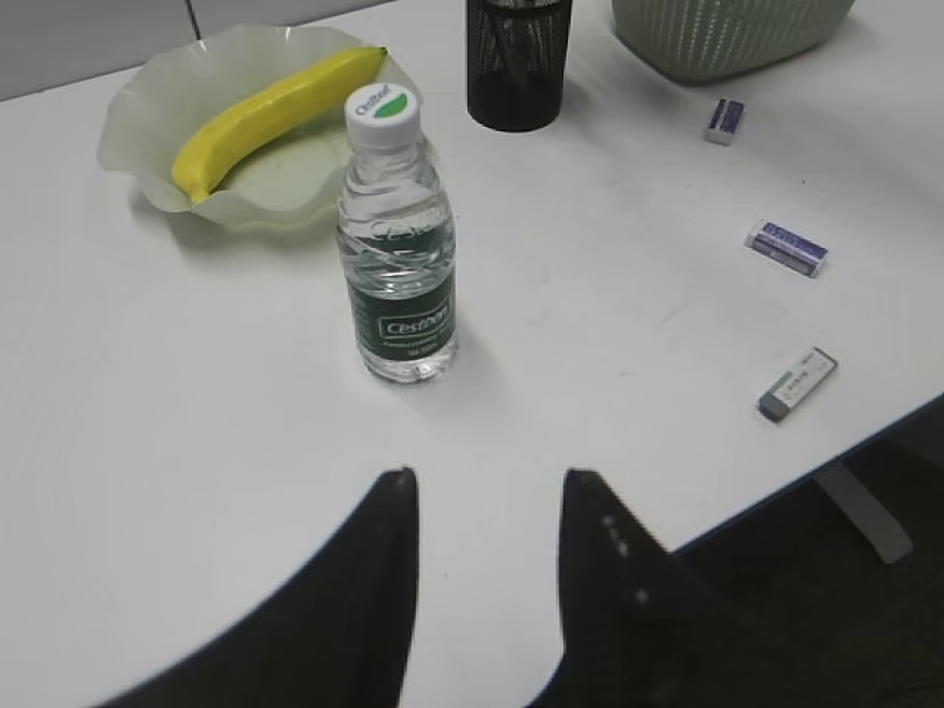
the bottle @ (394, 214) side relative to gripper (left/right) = left
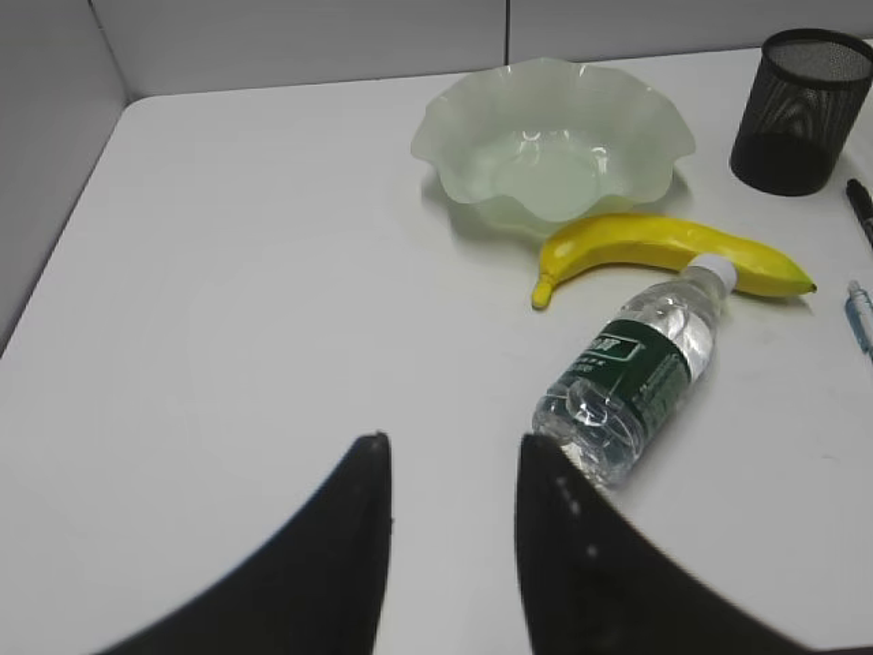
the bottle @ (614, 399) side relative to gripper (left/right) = right
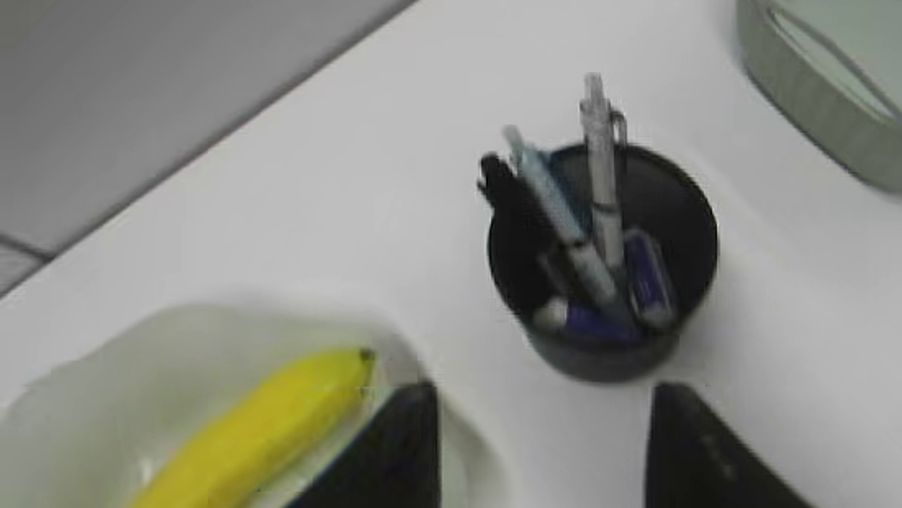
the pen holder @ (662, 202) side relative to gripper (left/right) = right
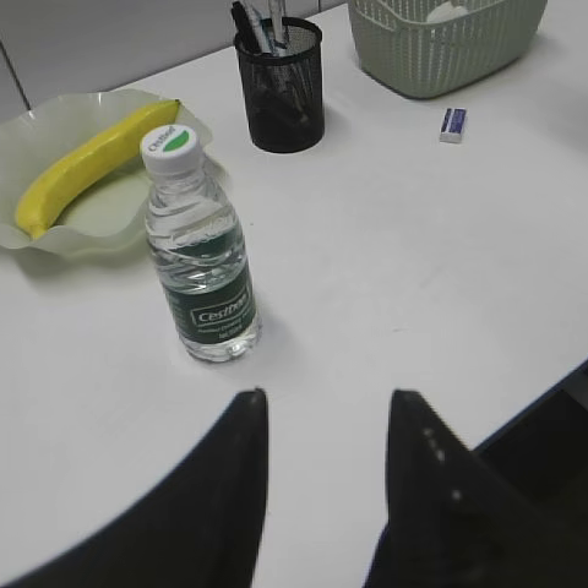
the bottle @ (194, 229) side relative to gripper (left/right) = left
